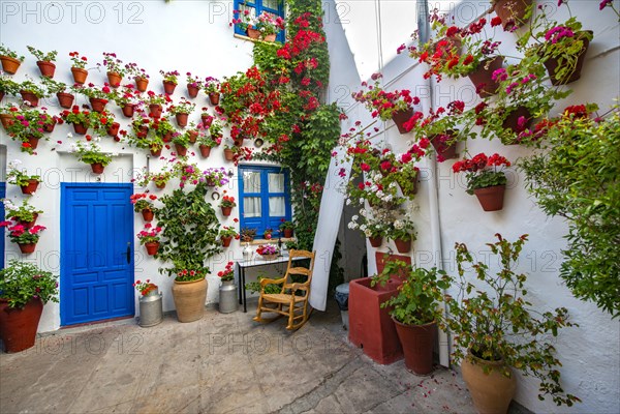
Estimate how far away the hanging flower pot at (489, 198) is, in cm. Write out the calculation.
Opposite edges: (473, 193), (505, 193)
Actual span ≈ 22.4 cm
Span in pixels = 505 − 473 = 32 px
Focal length ≈ 260 px
Depth = focal length × actual span ÷ span in pixels = 260 × 22.4 ÷ 32 = 182.0 cm
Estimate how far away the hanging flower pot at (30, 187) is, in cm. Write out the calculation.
Opposite edges: (20, 187), (38, 187)
Actual span ≈ 22.2 cm
Span in pixels = 38 − 20 = 18 px
Depth = focal length × actual span ÷ span in pixels = 260 × 22.2 ÷ 18 = 320.7 cm
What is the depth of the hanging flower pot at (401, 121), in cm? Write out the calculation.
Opposite edges: (402, 109), (402, 133)
Actual span ≈ 24.3 cm
Span in pixels = 133 − 109 = 24 px
Depth = focal length × actual span ÷ span in pixels = 260 × 24.3 ÷ 24 = 263.2 cm
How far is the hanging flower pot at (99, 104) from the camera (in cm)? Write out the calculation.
Opposite edges: (89, 101), (107, 101)
Actual span ≈ 25.7 cm
Span in pixels = 107 − 89 = 18 px
Depth = focal length × actual span ÷ span in pixels = 260 × 25.7 ÷ 18 = 371.2 cm
